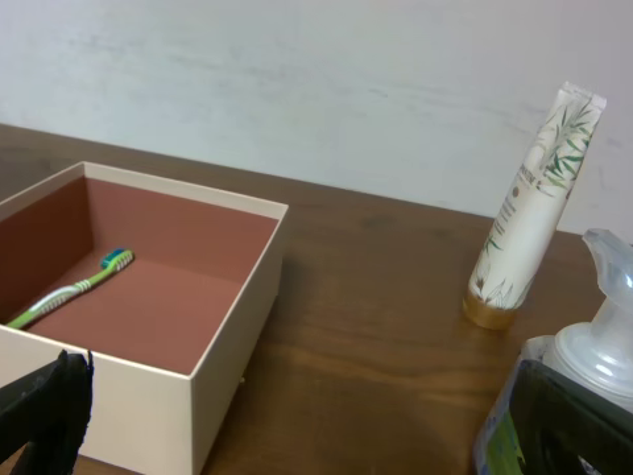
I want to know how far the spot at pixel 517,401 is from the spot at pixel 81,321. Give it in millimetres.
roughly 324 millimetres
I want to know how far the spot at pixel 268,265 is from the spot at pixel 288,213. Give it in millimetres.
roughly 51 millimetres
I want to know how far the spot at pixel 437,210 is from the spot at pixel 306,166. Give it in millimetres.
roughly 191 millimetres
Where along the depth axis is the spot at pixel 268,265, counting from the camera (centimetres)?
roughly 31.3 centimetres
